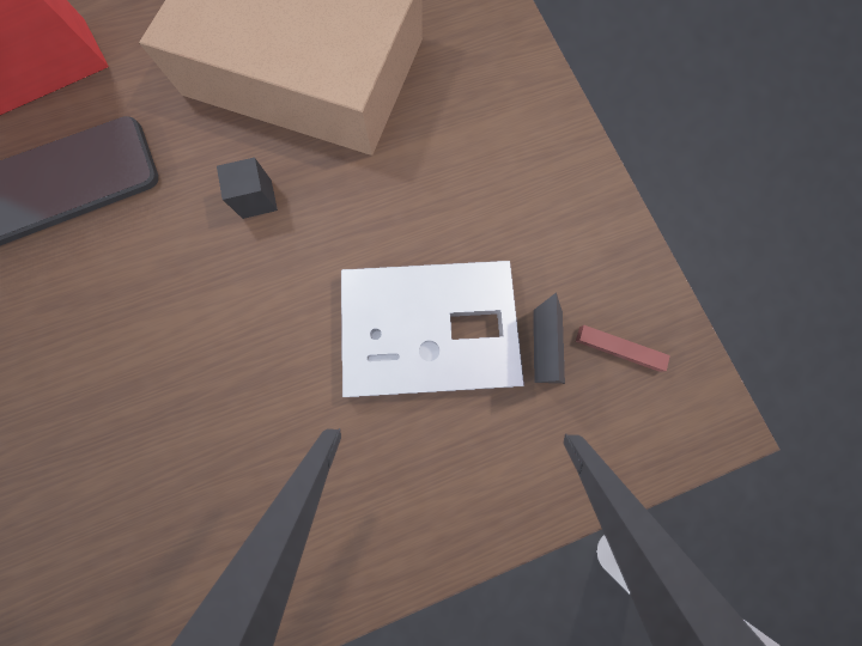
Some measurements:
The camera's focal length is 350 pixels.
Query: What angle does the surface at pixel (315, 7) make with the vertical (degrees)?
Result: 90
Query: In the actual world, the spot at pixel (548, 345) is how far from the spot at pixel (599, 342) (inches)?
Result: 2.1
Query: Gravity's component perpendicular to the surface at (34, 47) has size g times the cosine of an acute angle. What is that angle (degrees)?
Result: 90
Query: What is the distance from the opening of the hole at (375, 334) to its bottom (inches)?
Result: 0.4
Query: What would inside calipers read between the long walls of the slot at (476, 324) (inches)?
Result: 0.8
